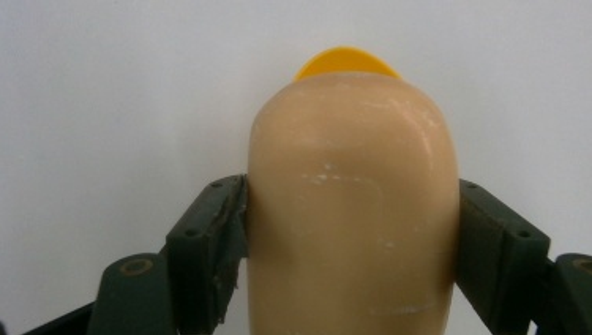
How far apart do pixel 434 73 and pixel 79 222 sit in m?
0.21

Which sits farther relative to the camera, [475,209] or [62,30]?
[62,30]

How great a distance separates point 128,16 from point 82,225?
0.363 feet

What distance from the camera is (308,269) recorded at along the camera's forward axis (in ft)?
0.27

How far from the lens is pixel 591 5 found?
9.16 inches

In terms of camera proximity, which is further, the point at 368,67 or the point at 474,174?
the point at 474,174

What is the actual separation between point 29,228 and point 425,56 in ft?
0.77

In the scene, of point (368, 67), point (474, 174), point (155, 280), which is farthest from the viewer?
point (474, 174)

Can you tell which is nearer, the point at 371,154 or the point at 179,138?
the point at 371,154

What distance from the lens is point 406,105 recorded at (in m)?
0.08

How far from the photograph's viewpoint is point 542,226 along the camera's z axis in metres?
0.21

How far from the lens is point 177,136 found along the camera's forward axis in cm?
18.3

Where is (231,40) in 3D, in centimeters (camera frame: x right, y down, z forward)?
(-3.5, -7.0, 19.2)

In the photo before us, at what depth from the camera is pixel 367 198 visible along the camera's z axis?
0.08m

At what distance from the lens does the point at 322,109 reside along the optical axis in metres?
0.08

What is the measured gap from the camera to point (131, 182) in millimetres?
178

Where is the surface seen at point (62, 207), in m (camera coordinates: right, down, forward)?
(-0.116, 0.020, 0.172)

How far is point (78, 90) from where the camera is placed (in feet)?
0.58

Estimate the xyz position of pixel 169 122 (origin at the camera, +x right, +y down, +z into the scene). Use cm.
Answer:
(-6.6, -2.4, 18.4)

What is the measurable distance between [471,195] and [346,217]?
0.03 meters

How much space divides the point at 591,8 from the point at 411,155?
25.8cm

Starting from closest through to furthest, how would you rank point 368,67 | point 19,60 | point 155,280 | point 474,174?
point 155,280
point 368,67
point 19,60
point 474,174

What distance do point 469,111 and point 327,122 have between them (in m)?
0.17
